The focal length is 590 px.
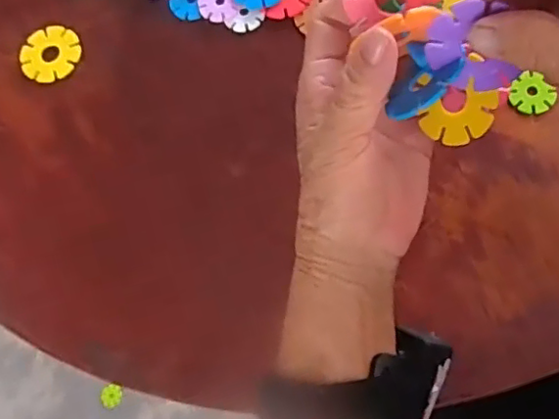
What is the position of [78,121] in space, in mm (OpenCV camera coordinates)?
(-136, -62, 435)

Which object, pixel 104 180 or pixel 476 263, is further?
pixel 104 180

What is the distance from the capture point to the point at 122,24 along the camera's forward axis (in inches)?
17.60

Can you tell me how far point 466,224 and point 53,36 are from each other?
0.32 m

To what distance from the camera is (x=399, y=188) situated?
0.927ft

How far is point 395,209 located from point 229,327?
0.15 meters

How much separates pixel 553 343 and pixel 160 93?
308 mm

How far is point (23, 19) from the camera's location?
0.46 m

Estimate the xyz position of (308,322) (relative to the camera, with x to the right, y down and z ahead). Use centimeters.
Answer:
(1.4, 5.0, 27.0)

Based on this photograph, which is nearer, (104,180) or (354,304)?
(354,304)

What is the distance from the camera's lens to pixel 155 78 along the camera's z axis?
43.5 centimetres

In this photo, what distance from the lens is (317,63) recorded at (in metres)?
0.27

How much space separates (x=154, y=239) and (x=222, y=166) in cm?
6.4

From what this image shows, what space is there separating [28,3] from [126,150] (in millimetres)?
146

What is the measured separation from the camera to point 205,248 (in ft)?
1.31

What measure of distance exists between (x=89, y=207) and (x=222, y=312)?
4.53 inches

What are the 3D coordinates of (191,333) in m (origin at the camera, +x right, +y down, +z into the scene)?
(-0.052, 0.076, 0.387)

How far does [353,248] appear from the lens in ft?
0.88

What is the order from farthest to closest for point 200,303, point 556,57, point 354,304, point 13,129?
1. point 13,129
2. point 200,303
3. point 354,304
4. point 556,57

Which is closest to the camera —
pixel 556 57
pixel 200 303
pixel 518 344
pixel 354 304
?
pixel 556 57

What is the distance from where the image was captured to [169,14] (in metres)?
0.44

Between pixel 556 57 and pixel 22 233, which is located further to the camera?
pixel 22 233

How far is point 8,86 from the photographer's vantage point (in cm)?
45.1
